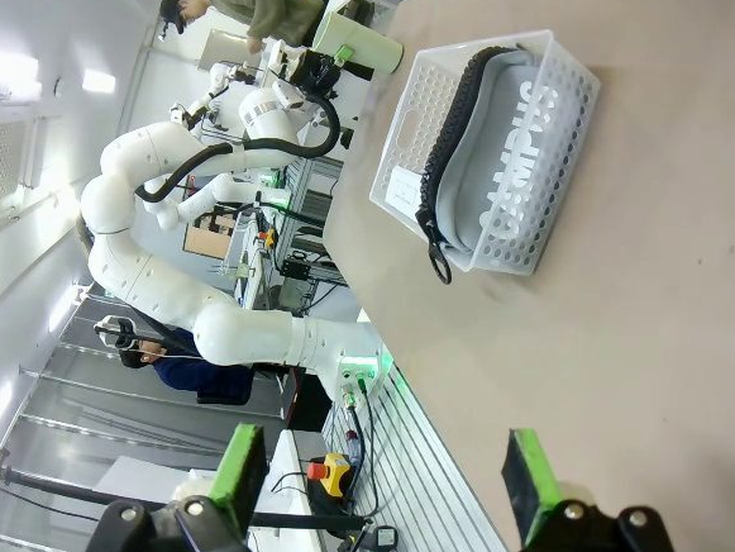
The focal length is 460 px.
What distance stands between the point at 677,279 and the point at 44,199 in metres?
4.524

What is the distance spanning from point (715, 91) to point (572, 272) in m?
0.201

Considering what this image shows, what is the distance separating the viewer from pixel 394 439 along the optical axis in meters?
0.860

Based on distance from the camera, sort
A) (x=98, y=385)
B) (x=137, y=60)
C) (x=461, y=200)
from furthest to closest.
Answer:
(x=137, y=60) → (x=98, y=385) → (x=461, y=200)

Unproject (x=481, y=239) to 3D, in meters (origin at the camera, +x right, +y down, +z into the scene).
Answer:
(0.094, -0.030, 0.373)

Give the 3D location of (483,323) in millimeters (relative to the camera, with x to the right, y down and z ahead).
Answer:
(135, 54, 522)

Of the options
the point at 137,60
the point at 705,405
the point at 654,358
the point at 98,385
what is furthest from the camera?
the point at 137,60

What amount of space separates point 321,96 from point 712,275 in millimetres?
802

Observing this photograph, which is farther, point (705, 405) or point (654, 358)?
point (654, 358)

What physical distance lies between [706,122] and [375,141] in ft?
2.483

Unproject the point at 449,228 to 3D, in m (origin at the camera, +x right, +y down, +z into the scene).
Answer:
(0.071, -0.041, 0.395)

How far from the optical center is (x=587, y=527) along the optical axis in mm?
82

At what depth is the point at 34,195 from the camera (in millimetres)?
3251

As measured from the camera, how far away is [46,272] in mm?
3643

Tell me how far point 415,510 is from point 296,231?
1.788m

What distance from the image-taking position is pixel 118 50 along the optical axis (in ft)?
13.589

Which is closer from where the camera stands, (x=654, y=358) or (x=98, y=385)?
(x=654, y=358)

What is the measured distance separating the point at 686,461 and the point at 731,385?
59 millimetres

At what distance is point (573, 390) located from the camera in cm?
35.4

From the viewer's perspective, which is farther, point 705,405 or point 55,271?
point 55,271

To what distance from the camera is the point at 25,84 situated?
2715 mm

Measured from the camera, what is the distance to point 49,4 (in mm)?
2666

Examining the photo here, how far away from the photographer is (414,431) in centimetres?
80.0
